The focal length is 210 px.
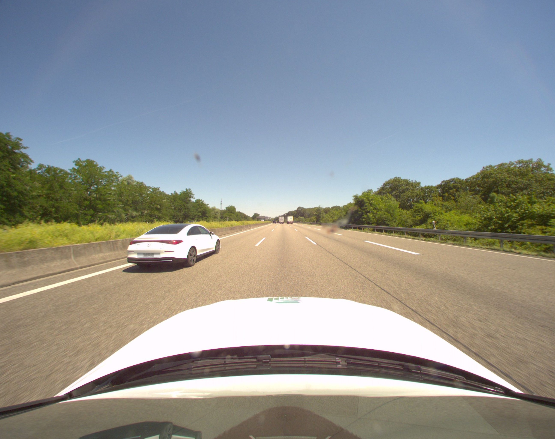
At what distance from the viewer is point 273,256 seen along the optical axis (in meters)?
8.78

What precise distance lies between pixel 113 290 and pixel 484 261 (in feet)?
36.6

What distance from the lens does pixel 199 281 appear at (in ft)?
17.1

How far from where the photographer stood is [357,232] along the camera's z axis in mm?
24706

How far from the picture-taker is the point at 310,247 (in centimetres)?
1159

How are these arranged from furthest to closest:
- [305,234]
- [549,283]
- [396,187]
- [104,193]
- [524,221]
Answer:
1. [396,187]
2. [104,193]
3. [305,234]
4. [524,221]
5. [549,283]

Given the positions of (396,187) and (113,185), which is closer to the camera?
(113,185)

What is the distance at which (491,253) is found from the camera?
344 inches

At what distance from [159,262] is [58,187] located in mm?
35856

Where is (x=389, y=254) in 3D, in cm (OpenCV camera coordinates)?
(466, 152, 894)

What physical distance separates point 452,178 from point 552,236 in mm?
53614

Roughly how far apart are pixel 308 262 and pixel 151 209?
184 feet

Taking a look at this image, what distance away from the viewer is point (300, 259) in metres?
7.92

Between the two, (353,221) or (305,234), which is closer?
(305,234)

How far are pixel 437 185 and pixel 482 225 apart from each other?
60480 mm

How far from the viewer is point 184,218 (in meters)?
67.4

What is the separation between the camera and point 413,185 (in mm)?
70615

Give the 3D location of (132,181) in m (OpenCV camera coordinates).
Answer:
(-40.96, -10.03, 56.89)

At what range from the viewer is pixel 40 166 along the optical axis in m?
29.1

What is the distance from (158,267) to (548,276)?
32.5 feet

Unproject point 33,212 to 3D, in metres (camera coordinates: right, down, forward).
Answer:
(-34.11, -0.79, 28.60)

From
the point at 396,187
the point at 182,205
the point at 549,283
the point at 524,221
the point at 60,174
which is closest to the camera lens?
the point at 549,283
